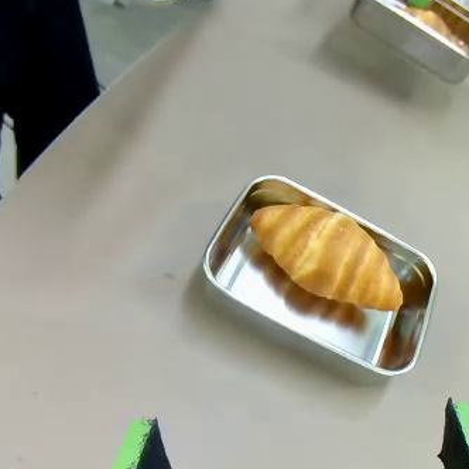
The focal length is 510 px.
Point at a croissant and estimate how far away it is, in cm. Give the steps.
Pixel: (328, 254)
Edges: (256, 235), (391, 270)
Size in pixels = √((391 - 256)² + (270 - 235)²) = 139 px
Physical size ≈ 12.0 cm
Depth = focal length × physical size / size in pixels = 510 × 12.0 / 139 = 44.0 cm
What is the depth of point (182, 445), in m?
0.358
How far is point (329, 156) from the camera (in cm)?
54.8
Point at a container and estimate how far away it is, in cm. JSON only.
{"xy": [375, 343], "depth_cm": 45.2}
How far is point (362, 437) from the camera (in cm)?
40.4
